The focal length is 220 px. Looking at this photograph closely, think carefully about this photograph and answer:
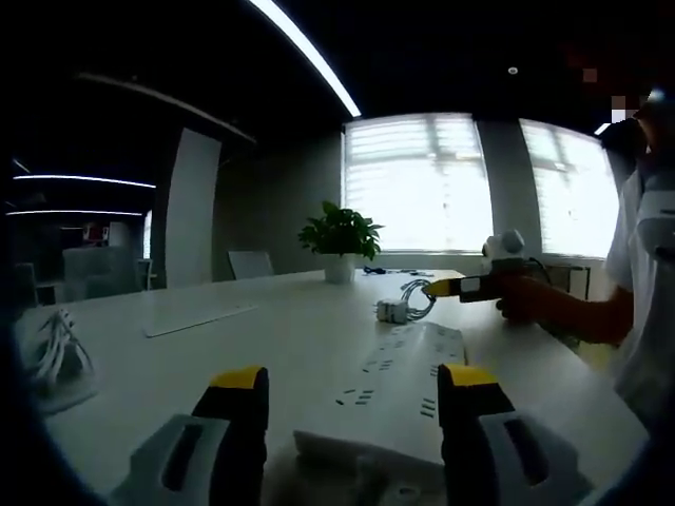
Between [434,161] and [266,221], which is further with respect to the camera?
[266,221]

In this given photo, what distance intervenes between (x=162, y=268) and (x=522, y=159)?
15.538ft

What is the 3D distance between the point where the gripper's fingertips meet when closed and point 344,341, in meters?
0.194

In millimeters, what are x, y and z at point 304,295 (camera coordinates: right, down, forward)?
(-140, 92, 686)

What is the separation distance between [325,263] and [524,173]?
2594 mm

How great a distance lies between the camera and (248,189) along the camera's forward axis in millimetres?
3392

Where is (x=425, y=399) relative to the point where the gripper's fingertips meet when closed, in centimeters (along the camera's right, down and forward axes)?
(4.8, 2.9, -1.2)

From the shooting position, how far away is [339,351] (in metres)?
0.271

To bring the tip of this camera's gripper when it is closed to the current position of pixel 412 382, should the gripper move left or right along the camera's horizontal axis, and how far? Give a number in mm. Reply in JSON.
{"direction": "right", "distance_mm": 46}

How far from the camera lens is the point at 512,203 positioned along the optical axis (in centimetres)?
197.1

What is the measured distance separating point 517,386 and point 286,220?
321.5cm

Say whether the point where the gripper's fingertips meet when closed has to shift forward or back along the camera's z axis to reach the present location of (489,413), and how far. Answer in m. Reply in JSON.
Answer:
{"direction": "back", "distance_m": 0.071}

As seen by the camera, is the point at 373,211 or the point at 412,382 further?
the point at 373,211

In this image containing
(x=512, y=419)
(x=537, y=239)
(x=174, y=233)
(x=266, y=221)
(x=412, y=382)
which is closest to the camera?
(x=512, y=419)

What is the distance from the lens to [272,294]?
68.8cm

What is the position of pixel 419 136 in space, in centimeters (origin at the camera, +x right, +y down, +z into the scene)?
(88.2, -163.7, 237.8)

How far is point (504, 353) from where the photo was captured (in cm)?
21.8

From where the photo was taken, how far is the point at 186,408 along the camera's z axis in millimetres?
117

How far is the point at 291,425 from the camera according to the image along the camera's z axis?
0.417ft

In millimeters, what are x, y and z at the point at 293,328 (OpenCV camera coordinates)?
(-94, 105, 362)

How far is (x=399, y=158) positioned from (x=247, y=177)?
8.487 ft

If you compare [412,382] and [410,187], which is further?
[410,187]

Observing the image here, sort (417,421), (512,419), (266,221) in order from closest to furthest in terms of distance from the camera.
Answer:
(512,419) < (417,421) < (266,221)

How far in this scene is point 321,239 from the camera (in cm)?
102.8

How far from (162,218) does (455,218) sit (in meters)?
3.692

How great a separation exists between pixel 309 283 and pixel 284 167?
274.1 cm

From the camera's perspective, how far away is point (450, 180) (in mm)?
2275
